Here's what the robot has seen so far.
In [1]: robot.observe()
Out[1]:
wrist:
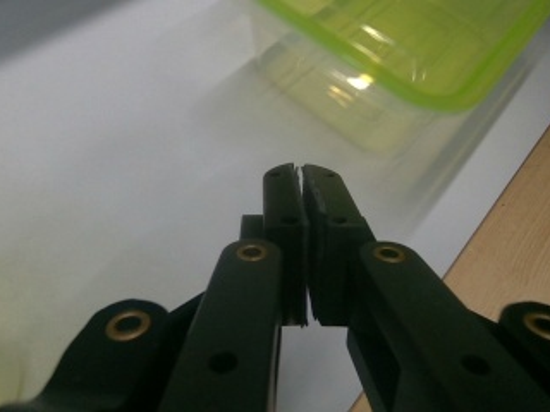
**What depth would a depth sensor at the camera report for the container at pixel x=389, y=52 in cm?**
20.9

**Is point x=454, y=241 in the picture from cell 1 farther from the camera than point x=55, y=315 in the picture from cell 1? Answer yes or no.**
yes

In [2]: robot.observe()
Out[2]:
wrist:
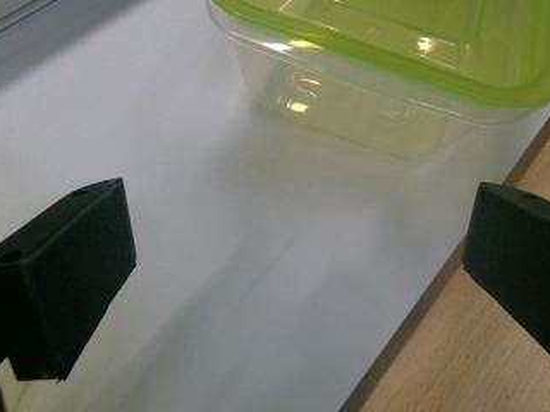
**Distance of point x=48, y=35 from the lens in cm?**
20.1

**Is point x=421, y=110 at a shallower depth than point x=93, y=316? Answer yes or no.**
no

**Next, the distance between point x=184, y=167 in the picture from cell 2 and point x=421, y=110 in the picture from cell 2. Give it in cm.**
10.5

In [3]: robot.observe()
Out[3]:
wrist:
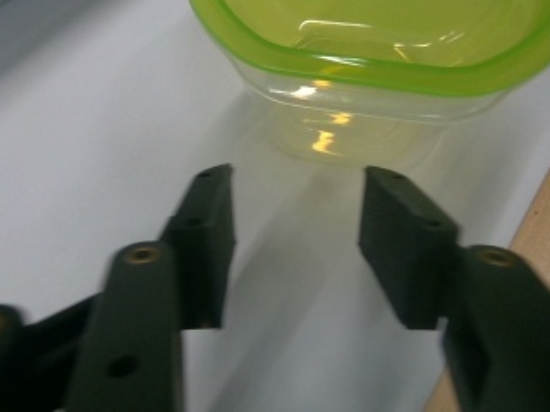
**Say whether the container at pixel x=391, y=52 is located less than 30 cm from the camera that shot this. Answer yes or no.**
yes

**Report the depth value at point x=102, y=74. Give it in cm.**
16.5

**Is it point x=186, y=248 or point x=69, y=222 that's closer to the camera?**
point x=186, y=248

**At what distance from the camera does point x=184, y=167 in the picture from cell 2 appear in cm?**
15.4

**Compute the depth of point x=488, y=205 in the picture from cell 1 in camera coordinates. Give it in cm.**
17.3

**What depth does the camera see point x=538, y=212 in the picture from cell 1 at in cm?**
19.6

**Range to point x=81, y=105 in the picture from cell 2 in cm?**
17.4

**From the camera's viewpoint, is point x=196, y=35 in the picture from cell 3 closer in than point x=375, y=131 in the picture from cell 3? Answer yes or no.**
no

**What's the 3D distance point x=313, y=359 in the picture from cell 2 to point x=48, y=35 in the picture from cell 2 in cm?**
21.3

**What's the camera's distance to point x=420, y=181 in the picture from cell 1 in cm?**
17.4

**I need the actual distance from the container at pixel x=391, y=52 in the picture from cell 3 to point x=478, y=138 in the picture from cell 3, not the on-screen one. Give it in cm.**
5.4

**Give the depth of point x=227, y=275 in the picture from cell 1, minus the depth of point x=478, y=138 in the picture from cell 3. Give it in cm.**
-7.6

